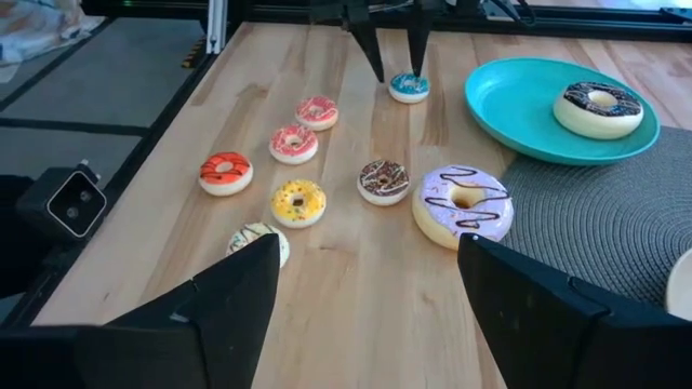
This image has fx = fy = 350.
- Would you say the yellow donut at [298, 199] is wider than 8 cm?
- No
